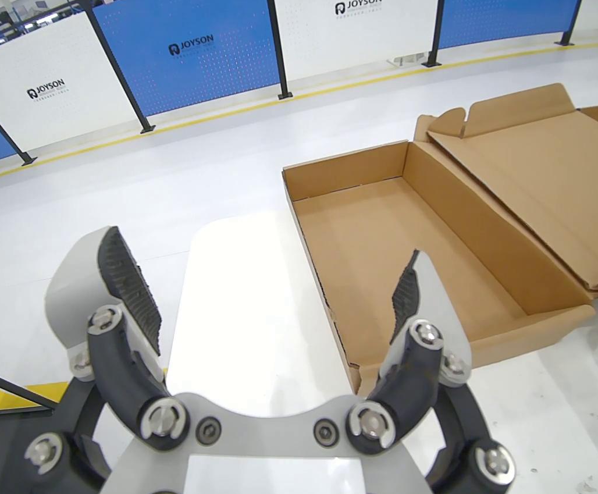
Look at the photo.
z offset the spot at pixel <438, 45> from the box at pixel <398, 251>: 2.23m
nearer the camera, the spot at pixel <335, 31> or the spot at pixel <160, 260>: The spot at pixel <160, 260>
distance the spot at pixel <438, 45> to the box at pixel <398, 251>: 3.16m
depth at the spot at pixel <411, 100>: 2.26m
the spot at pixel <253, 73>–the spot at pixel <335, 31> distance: 0.81m
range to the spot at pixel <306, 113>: 2.34m
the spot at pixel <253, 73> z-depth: 2.54m
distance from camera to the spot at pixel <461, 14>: 2.46m
